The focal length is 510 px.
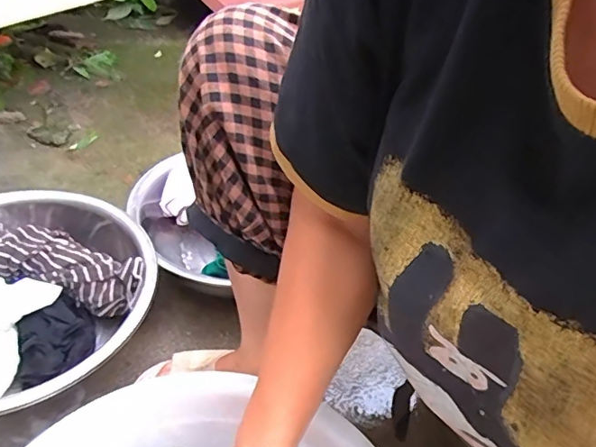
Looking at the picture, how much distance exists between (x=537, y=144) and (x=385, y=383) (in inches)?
23.61

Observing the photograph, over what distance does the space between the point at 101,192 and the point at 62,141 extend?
0.206 m

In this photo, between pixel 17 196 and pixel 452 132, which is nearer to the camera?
pixel 452 132

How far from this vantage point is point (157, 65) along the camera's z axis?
1.513 m

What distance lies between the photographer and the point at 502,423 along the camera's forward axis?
0.244 meters

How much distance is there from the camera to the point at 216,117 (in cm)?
42.1

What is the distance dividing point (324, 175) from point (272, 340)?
0.140m

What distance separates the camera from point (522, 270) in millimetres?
192

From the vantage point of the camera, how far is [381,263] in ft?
0.860

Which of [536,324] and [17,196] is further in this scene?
[17,196]

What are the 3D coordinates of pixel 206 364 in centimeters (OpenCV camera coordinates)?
(-12.0, 18.8, 67.7)

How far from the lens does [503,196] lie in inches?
7.99

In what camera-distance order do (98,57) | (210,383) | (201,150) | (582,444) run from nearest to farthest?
(582,444), (201,150), (210,383), (98,57)

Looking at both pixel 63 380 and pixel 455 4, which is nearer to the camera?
pixel 455 4

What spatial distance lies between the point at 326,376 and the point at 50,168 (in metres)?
0.890

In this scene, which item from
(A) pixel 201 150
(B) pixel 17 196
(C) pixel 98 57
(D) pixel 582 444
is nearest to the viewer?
(D) pixel 582 444

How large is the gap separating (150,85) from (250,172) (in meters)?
1.096

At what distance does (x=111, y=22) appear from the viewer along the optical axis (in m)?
1.684

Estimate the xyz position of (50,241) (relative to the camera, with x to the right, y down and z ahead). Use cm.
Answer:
(-36.6, 2.8, 76.4)

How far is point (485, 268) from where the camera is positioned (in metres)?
0.211

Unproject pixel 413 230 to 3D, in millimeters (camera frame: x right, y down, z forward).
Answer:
(57, 3, 245)

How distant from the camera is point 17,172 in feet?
3.466

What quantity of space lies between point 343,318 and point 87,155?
89.7 cm
